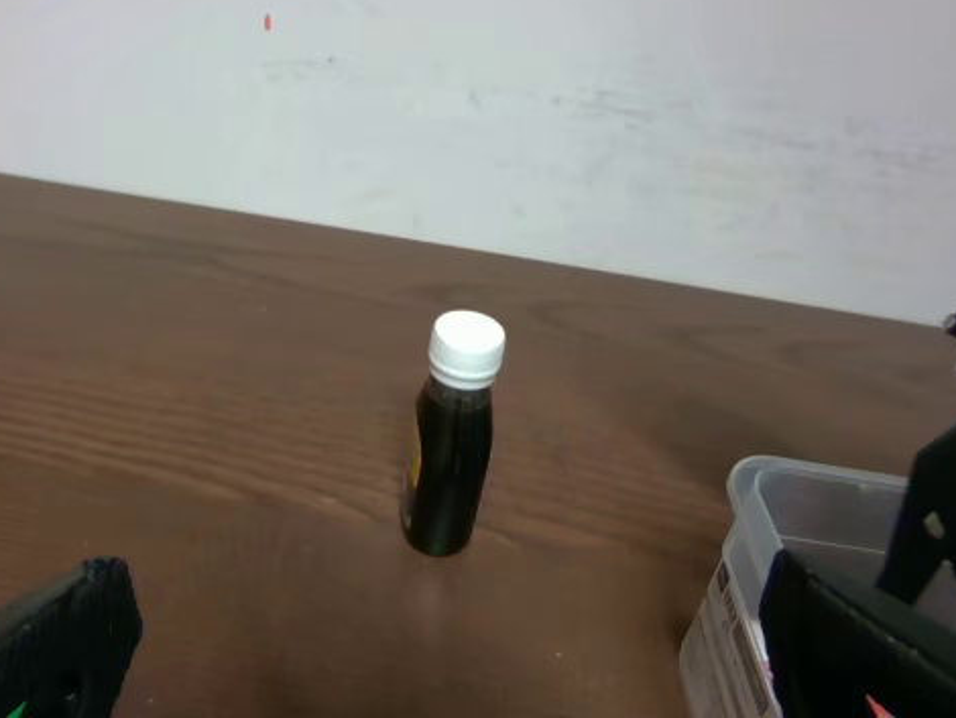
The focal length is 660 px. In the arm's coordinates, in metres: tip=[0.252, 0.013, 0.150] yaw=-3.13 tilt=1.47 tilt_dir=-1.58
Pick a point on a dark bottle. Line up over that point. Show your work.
Dark bottle: pixel (466, 342)
Spot straight below the gripper: below the picture
Gap right in the picture ≈ 0.022 m
Gap up in the picture ≈ 0.160 m
Picture right, in the arm's axes = (cos(yaw), sin(yaw)) = (cos(-3.13), sin(-3.13)) = (-1.000, -0.012)
Picture up, in the arm's axes = (-sin(yaw), cos(yaw)) = (0.012, -1.000)
Move = gap right × picture right + gap up × picture up = 0.022 × (-1.000, -0.012) + 0.160 × (0.012, -1.000) = (-0.020, -0.160) m
Goal = tip + move = (0.252, 0.013) + (-0.020, -0.160) = (0.232, -0.147) m
Distance to move = √((-0.020)² + (-0.160)²) = 0.161 m
Lined up before moving (within 0.02 m)? 0.161 ≥ 0.02, so no
